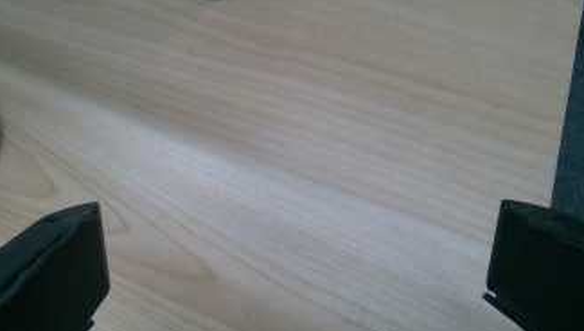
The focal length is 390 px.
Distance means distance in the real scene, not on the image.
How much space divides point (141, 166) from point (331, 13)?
0.469 feet

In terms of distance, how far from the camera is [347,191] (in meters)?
0.163

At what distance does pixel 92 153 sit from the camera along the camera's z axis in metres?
0.172

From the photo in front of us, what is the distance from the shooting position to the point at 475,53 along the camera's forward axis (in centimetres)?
21.5

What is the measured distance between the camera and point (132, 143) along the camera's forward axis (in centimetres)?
17.6

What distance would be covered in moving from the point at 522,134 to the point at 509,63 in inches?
1.86

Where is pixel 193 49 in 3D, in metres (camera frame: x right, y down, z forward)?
(-0.055, -0.064, 0.215)

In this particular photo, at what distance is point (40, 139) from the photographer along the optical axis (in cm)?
17.7

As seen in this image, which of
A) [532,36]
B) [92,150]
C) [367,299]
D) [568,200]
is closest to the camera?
[367,299]

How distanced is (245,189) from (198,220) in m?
0.023

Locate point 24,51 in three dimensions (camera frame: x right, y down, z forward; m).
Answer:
(-0.153, -0.066, 0.214)

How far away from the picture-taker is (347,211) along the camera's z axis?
158 millimetres

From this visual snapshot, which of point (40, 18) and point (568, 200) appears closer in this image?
point (40, 18)

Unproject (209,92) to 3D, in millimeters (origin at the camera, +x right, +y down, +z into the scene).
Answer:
(-42, -37, 196)

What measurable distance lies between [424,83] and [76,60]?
7.32 inches

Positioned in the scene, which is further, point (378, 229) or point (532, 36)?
point (532, 36)

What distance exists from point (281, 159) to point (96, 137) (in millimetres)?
88

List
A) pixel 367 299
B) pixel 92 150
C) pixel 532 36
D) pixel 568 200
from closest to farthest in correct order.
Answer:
1. pixel 367 299
2. pixel 92 150
3. pixel 532 36
4. pixel 568 200

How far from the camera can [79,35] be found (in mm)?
222

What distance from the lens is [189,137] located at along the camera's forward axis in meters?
0.179

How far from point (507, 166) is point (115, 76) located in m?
0.193

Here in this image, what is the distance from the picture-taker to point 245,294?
0.138m

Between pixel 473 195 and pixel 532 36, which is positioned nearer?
pixel 473 195
